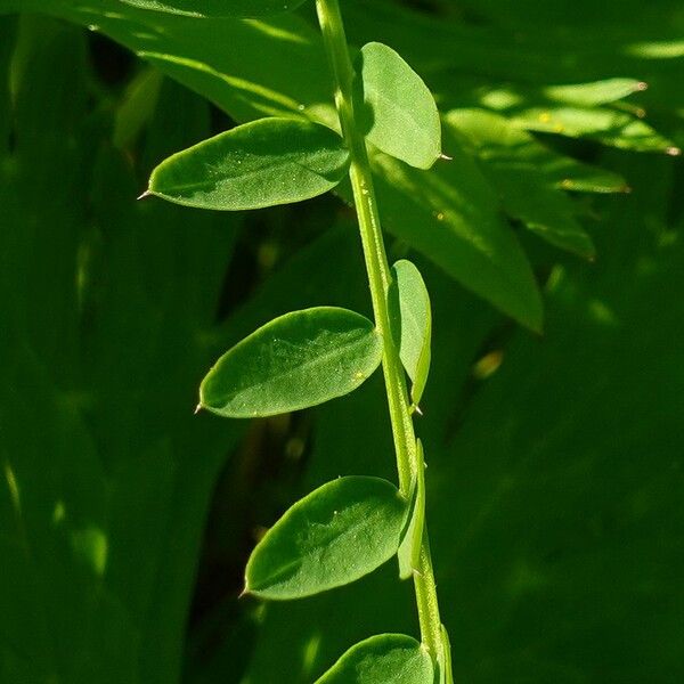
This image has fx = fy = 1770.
Tell me the width of the oval leaflet at [293, 364] in the real world. (Unit: meters) Answer: 0.009 metres
Quick question, how long is the oval leaflet at [293, 364]? (Unit: meters) Answer: 0.019 metres
